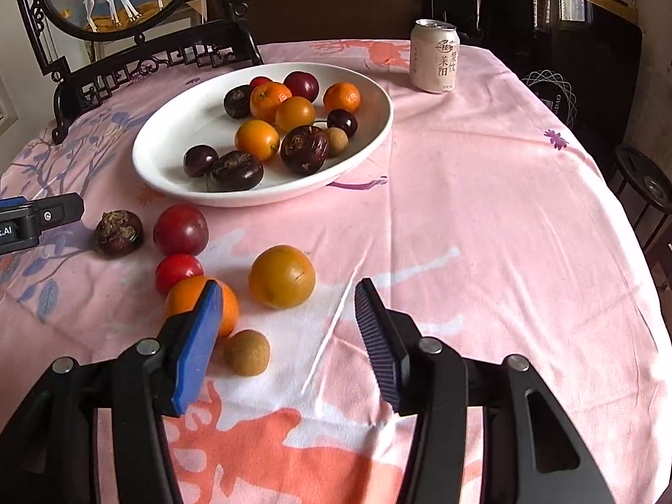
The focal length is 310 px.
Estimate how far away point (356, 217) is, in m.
0.220
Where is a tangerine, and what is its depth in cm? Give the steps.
Pixel: (341, 95)
Edge pixels: (323, 97), (361, 97)
Apparent span = 361 − 323 = 38 px
Real span ≈ 3.8 cm
Distance from the camera = focal length × real span ÷ apparent span = 310 × 3.8 ÷ 38 = 31.0 cm
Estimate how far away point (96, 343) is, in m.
0.167
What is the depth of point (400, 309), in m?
0.164
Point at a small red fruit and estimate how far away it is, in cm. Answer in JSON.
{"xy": [178, 266], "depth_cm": 17.9}
